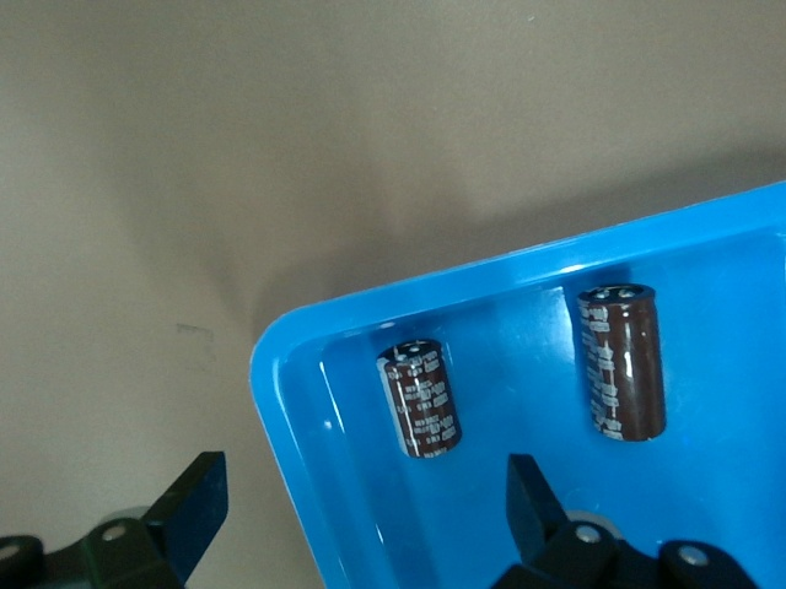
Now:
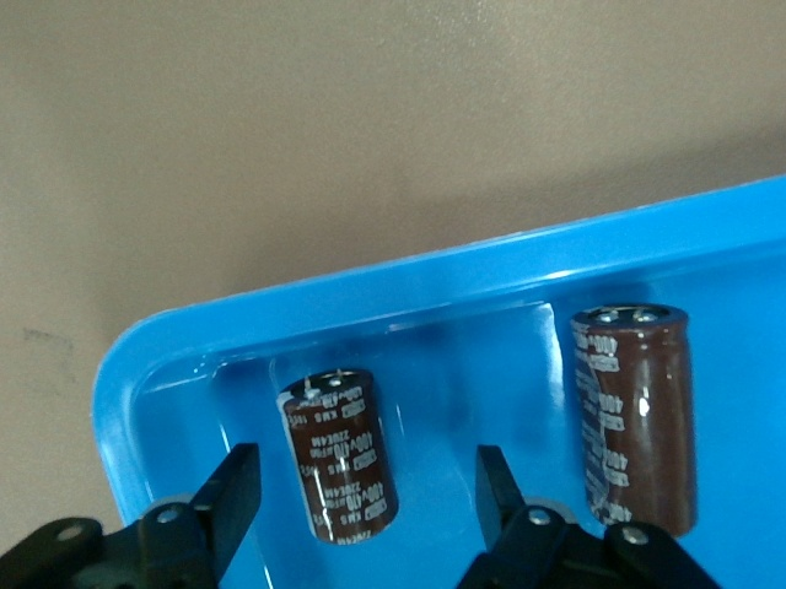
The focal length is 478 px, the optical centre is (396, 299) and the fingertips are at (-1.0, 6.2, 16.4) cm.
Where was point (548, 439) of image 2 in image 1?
[564, 380]
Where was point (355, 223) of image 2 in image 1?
[419, 238]
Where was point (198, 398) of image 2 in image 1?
[314, 364]
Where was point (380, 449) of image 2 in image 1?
[449, 392]
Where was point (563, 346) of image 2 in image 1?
[572, 315]
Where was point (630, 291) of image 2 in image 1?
[618, 275]
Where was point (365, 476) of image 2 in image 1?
[441, 410]
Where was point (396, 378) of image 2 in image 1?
[455, 344]
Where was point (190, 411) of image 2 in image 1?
[311, 374]
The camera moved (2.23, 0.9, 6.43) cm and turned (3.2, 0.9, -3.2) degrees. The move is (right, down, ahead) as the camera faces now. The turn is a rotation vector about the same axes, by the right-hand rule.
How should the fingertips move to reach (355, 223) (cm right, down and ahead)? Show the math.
In image 1: (419, 238)
Lens distortion: small
Corrected for the turn = (419, 238) rotated by (-3.2, -0.9, 3.2) degrees = (414, 266)
Shift in x = 414 - 355 = 59 px
Pixels from centre = 414 - 396 = 18 px
Depth = (focal length · move right - pixels from centre · move ahead) / shift = (478 · 2.23 - 18 · 6.43) / 59 = (1065.94 - 115.74) / 59 = 950.2 / 59 = 16.1 cm
Right of the camera = (x - centre x) · depth / focal length = (355 - 396) · 16.1 / 478 = -1.4 cm
Down from the camera = (y - centre y) · depth / focal length = (223 - 299) · 16.1 / 478 = -2.6 cm
From the fingertips = (right, down, depth) - fingertips = (-1.4, -2.6, 16.1) - (-1.0, 6.2, 16.4) = (-0.4, -8.8, -0.3) cm
Between the fingers? no
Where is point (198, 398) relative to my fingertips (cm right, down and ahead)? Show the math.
In image 1: (314, 364)
Lens distortion: small
Corrected for the turn = (314, 364) rotated by (-3.2, -0.9, 3.2) degrees = (301, 387)
Shift in x = 301 - 198 = 103 px
Pixels from centre = 301 - 396 = -95 px
Depth = (focal length · move right - pixels from centre · move ahead) / shift = (478 · 2.23 - (-95) · 6.43) / 103 = (1065.94 - (-610.85)) / 103 = 1676.79 / 103 = 16.3 cm
Right of the camera = (x - centre x) · depth / focal length = (198 - 396) · 16.3 / 478 = -6.8 cm
Down from the camera = (y - centre y) · depth / focal length = (398 - 299) · 16.3 / 478 = 3.4 cm
From the fingertips = (right, down, depth) - fingertips = (-6.8, 3.4, 16.3) - (-1.0, 6.2, 16.4) = (-5.8, -2.8, -0.1) cm
Between the fingers? no
